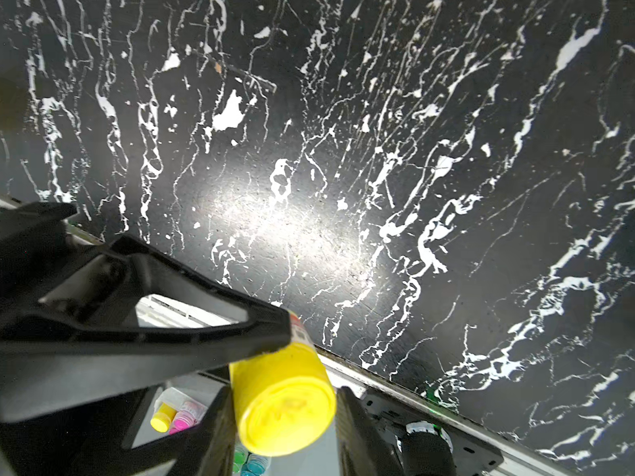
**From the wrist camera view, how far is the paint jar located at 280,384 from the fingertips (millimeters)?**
Roughly 20 mm.

